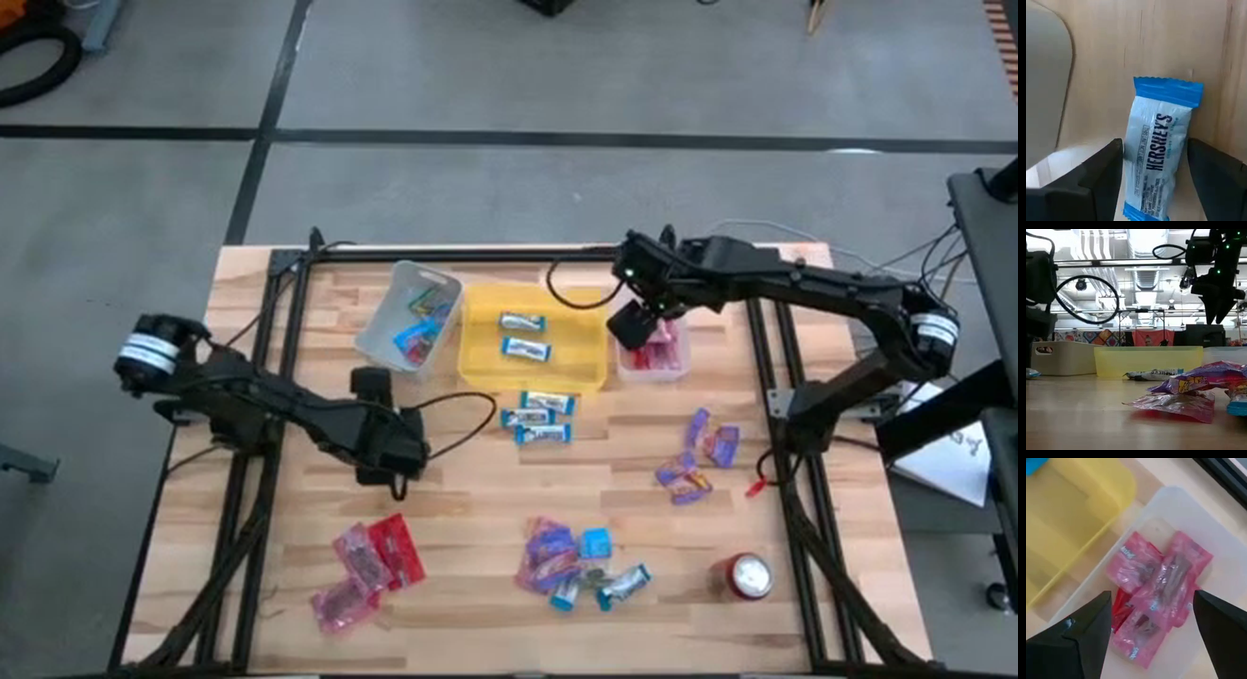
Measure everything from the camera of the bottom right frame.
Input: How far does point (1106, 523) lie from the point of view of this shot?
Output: ~24.1 cm
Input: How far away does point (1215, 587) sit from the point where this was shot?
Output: ~25.7 cm
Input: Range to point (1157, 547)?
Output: ~24.8 cm
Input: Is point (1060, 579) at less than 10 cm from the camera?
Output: no
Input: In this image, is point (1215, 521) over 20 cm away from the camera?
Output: yes
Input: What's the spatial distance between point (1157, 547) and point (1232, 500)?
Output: ~12.0 cm
